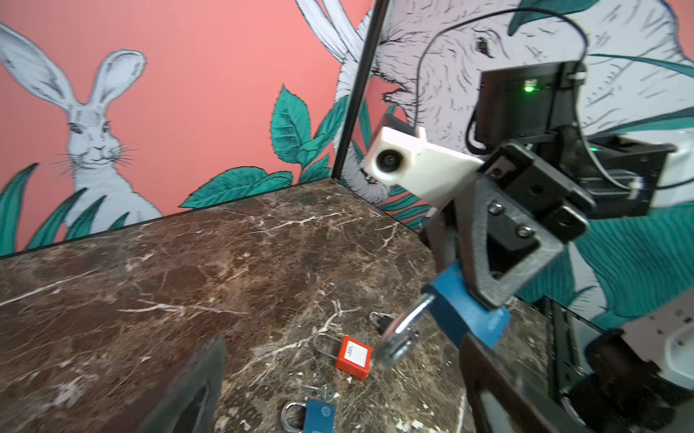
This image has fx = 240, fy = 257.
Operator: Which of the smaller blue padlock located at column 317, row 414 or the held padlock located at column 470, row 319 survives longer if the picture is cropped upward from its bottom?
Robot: the held padlock
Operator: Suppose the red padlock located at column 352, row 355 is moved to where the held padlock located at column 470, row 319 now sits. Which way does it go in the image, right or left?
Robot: right
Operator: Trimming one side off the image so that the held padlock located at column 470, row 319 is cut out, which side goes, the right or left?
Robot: right
